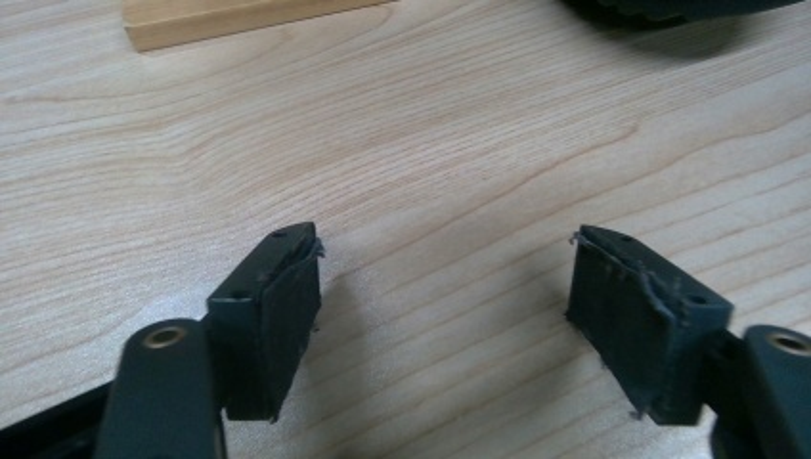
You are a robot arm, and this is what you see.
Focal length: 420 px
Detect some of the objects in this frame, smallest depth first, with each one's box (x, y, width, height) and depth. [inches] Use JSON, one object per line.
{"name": "black plastic object", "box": [205, 224, 118, 197], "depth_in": 3.0}
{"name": "black plastic object", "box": [566, 226, 167, 199], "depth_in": 3.1}
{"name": "wooden board", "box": [0, 0, 811, 459], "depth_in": 5.2}

